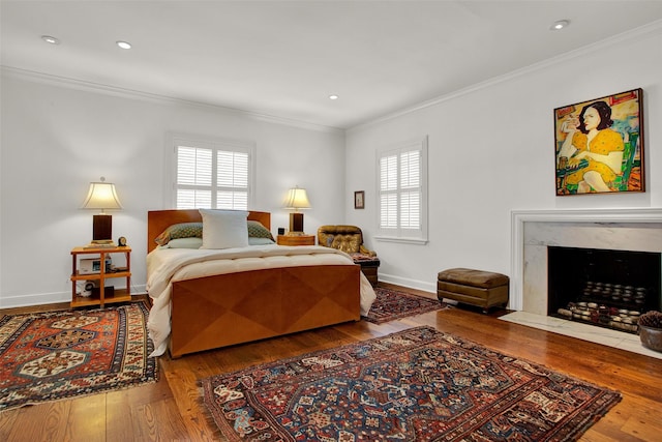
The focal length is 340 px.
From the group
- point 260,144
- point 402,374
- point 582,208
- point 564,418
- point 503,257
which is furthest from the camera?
point 260,144

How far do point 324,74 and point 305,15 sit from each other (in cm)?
112

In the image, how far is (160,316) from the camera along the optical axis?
240cm

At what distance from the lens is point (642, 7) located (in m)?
2.56

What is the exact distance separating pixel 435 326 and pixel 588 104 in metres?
2.51

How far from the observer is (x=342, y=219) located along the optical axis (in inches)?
245

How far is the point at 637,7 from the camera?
8.42 ft

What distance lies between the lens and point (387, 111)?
16.8 ft

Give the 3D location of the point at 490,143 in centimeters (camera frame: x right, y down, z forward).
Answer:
(188, -91, 400)

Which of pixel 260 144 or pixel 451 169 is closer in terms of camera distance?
pixel 451 169

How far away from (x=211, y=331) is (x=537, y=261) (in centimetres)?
325

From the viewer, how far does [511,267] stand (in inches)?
149

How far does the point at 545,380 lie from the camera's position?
82.9 inches

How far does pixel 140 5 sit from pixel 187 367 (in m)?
2.67

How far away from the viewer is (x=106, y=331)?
9.72ft

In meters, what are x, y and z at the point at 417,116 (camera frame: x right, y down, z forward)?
(1.23, -1.49, 4.87)

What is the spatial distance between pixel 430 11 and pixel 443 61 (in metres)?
0.91

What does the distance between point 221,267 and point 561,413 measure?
2.30m

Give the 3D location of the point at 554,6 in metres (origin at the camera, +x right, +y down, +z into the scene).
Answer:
(1.69, -1.61, 2.57)

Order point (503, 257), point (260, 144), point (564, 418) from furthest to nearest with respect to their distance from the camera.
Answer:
point (260, 144), point (503, 257), point (564, 418)

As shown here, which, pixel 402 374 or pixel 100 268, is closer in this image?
pixel 402 374

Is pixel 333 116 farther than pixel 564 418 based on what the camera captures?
Yes

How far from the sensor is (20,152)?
3762mm
